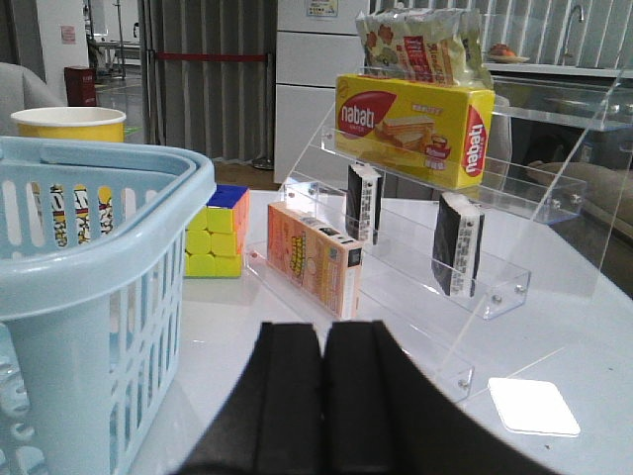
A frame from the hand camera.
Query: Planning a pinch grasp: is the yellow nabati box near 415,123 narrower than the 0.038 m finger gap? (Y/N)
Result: N
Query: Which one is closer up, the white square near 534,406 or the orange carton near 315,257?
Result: Pretty sure it's the white square.
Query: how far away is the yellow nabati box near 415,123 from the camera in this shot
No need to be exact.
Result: About 49 cm from the camera.
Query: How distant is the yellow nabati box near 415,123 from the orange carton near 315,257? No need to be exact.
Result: My estimate is 17 cm.
